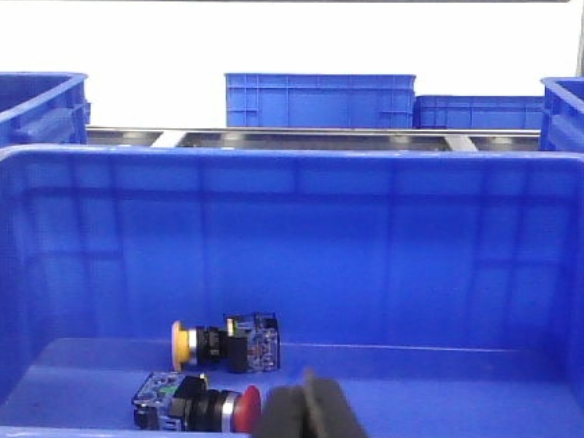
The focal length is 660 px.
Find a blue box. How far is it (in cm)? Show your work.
Position in the image: (261, 100)
Opposite edges: (227, 100), (412, 101)
Size in the image = √((412 − 227)² + (101 − 100)²) = 185 px
Actual size ≈ 42.2 cm
Distance from the camera = focal length × actual size / size in the image = 660 × 42.2 / 185 = 150.6 cm
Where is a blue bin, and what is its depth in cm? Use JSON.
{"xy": [438, 111], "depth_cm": 182.2}
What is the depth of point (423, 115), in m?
1.82
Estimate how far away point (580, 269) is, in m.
0.47
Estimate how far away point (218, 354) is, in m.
0.49
